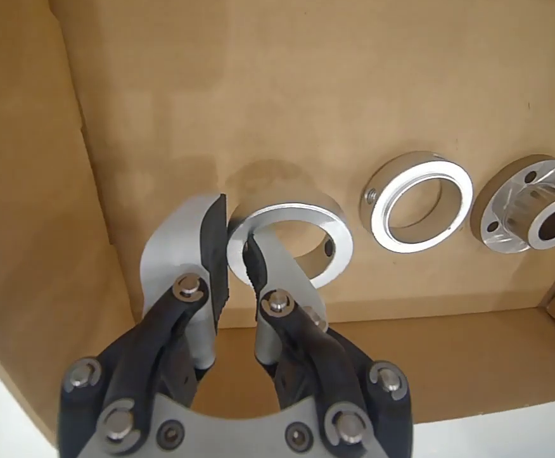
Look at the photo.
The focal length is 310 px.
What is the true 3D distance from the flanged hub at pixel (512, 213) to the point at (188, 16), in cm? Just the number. 17.8
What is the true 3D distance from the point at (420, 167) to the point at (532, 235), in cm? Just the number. 7.4
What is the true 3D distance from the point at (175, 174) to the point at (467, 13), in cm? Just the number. 13.7
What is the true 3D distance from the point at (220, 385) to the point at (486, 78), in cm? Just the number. 19.9
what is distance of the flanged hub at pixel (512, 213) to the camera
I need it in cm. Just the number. 16.6
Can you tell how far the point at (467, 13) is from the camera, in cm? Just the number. 12.3
